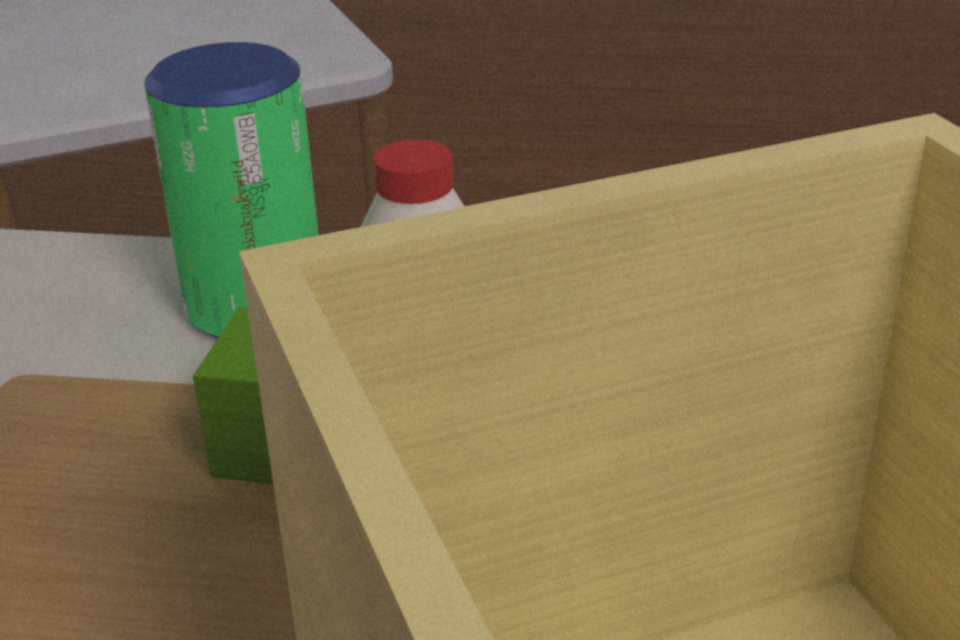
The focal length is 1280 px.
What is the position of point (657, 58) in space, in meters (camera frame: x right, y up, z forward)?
(0.353, 0.520, 2.536)

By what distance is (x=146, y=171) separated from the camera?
2.163 m

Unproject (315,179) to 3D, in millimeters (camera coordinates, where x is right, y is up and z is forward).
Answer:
(-273, 233, 2119)

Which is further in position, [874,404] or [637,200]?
[874,404]

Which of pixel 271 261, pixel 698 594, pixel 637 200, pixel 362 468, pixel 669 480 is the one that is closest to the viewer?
pixel 362 468

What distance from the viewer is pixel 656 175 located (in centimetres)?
33.4

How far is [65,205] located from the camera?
2064mm

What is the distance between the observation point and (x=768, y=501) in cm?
40.4

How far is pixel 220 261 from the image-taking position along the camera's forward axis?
1.829 ft

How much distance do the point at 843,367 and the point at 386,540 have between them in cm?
21.0

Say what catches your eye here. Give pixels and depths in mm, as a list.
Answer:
- can [229,166]: 533 mm

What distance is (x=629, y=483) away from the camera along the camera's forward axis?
37.8 cm

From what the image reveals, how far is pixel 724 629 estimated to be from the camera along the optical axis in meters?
0.423

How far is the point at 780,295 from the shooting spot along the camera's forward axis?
1.185 feet

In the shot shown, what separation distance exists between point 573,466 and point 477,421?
3.8cm

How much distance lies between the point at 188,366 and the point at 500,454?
0.839 feet

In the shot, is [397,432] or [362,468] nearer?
[362,468]

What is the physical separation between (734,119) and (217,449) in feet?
6.277
